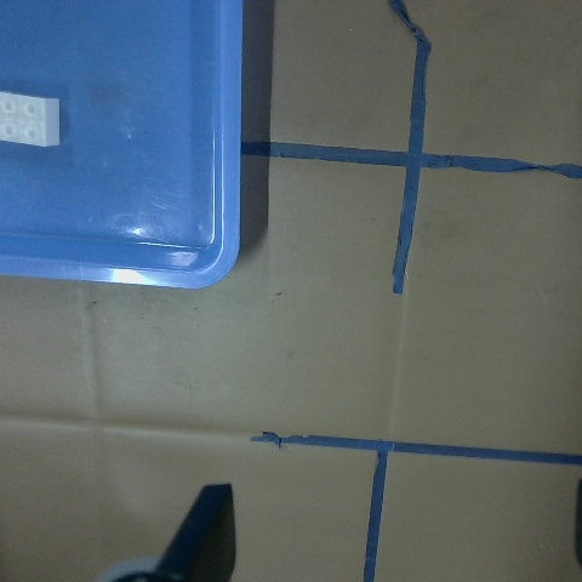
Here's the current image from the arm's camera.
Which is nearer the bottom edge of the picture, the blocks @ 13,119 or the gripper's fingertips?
The gripper's fingertips
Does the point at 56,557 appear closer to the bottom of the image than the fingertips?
Yes
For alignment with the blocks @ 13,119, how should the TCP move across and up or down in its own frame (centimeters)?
Left 24.9 cm; up 14.9 cm
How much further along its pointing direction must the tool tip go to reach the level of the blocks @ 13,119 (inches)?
About 9.5 in
